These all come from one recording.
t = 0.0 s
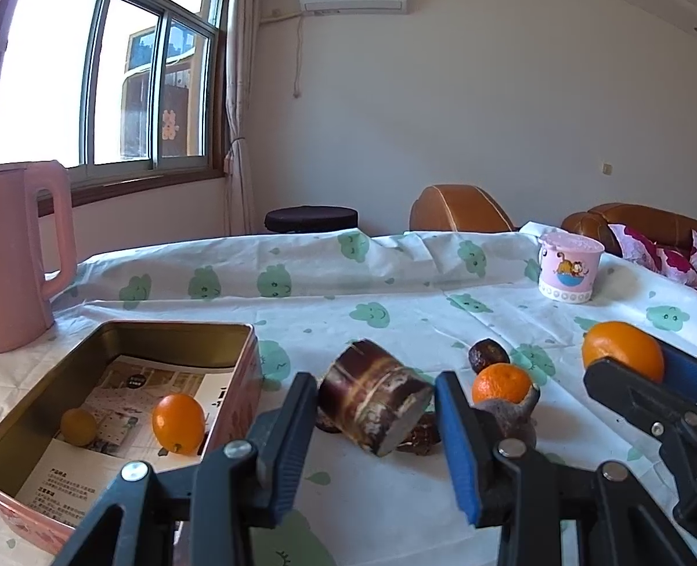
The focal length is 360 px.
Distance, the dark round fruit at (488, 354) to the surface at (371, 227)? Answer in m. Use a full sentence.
The direct distance between the dark round fruit at (488, 354) and the surface at (371, 227) works out to 2.41 m.
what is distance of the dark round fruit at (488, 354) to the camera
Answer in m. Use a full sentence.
The camera sees the dark round fruit at (488, 354) at a depth of 0.27 m.
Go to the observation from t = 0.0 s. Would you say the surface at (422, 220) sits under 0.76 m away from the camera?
No.
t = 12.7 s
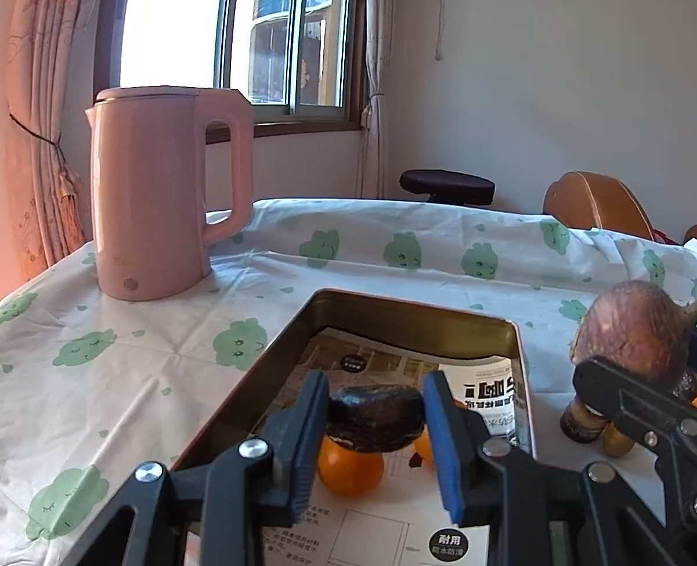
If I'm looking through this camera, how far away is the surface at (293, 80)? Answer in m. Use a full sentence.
Relative to the camera, the surface at (293, 80) sits at a depth of 1.64 m.
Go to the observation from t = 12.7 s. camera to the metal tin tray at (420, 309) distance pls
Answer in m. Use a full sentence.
The distance between the lens and the metal tin tray at (420, 309) is 0.25 m.
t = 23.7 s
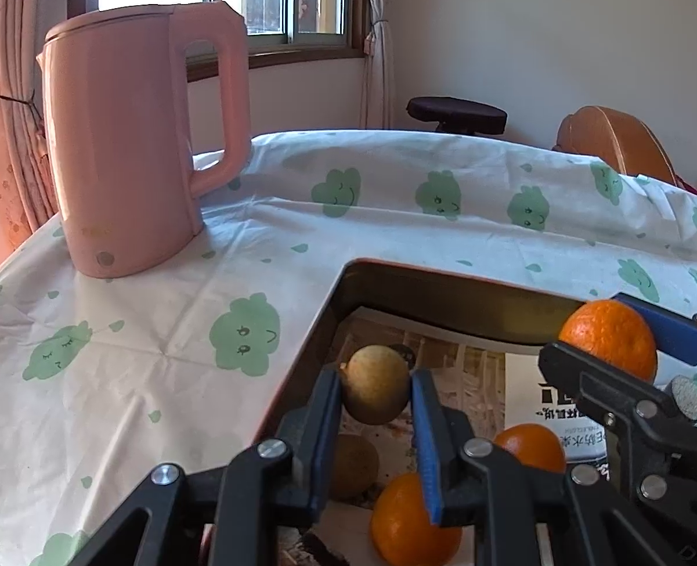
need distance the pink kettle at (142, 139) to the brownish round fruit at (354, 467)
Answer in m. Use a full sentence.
The straight-line distance between the pink kettle at (142, 139) and the brownish round fruit at (354, 467) is 0.26 m.
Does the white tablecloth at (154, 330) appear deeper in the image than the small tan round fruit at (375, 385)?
Yes.
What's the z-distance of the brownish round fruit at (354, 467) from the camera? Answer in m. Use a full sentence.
The z-distance from the camera to the brownish round fruit at (354, 467) is 0.12 m.
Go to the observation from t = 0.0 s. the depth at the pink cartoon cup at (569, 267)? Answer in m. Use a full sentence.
As far as I can tell, the pink cartoon cup at (569, 267) is 0.42 m from the camera.
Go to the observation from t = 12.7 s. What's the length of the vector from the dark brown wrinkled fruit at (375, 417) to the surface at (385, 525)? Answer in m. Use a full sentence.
The straight-line distance between the dark brown wrinkled fruit at (375, 417) and the surface at (385, 525) is 0.08 m.
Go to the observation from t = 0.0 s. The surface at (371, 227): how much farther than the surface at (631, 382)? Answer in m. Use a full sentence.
Behind the surface at (631, 382), at a greater camera distance, sits the surface at (371, 227), by 2.54 m.
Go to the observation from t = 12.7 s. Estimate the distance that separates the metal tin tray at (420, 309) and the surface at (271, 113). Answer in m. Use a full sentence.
A straight line from the metal tin tray at (420, 309) to the surface at (271, 113) would be 1.64 m long.
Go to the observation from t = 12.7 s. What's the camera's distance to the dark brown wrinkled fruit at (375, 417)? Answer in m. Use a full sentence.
The depth of the dark brown wrinkled fruit at (375, 417) is 0.11 m.
